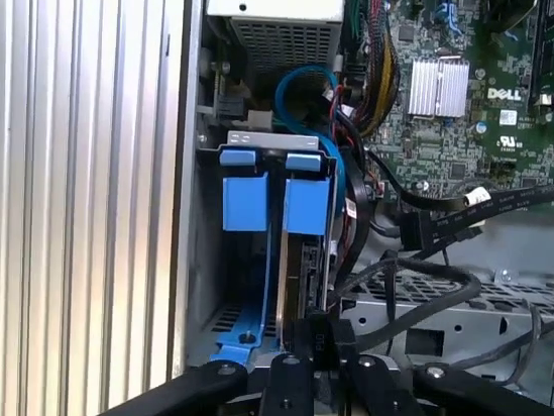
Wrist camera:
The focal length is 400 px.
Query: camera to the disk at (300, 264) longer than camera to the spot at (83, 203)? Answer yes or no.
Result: No.
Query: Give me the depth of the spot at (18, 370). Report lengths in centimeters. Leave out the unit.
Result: 37.4
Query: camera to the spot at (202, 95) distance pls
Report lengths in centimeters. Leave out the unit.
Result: 19.7
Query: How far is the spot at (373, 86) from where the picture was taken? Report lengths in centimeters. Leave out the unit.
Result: 25.0
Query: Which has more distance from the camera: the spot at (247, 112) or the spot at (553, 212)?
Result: spot at (553, 212)
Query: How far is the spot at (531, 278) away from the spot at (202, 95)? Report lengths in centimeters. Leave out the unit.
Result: 30.8
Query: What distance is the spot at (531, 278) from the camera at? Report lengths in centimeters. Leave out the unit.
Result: 33.0
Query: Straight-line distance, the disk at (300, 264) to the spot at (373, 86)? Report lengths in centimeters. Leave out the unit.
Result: 12.5
